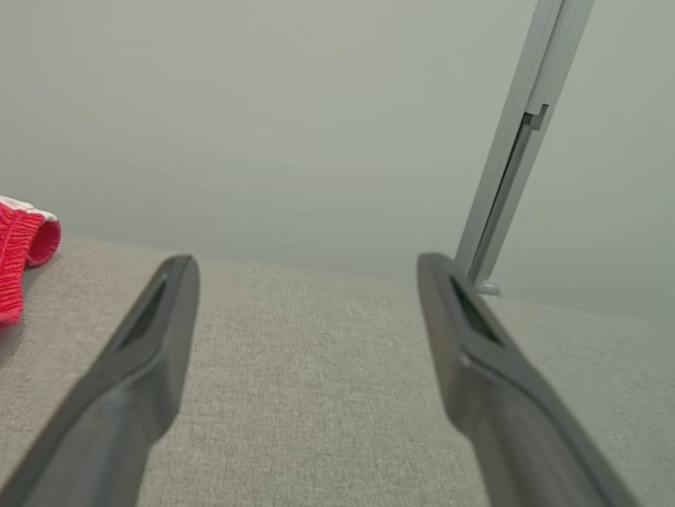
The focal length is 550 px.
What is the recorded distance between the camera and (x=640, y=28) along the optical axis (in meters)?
0.67

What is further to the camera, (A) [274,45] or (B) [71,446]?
(A) [274,45]

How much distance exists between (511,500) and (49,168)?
0.72 m

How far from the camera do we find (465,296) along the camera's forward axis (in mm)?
94

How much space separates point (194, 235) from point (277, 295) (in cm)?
34.9

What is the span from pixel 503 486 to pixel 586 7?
2.354 ft

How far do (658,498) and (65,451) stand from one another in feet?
1.03

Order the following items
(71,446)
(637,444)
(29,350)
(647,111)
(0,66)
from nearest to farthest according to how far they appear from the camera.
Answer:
1. (71,446)
2. (29,350)
3. (637,444)
4. (0,66)
5. (647,111)

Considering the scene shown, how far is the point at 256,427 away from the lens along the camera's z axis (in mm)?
276

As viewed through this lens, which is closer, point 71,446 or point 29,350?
point 71,446

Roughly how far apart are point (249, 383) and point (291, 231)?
0.44 metres

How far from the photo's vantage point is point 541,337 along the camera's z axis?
0.43 metres

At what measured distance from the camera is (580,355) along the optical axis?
410 millimetres

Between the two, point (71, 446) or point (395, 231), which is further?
point (395, 231)

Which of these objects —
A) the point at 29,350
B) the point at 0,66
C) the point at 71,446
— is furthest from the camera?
the point at 0,66

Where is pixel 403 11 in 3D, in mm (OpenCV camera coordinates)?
(76, -278, 627)

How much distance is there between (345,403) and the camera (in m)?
0.30

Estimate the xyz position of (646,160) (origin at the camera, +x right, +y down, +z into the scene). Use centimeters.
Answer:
(41.3, -12.5, 74.2)

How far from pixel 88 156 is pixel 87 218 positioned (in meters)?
0.08

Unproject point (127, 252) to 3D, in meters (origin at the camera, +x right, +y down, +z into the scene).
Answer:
(-0.166, -0.001, 0.432)

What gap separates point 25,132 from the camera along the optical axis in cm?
64.0

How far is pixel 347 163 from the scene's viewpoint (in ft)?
2.30

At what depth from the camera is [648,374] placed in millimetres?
405
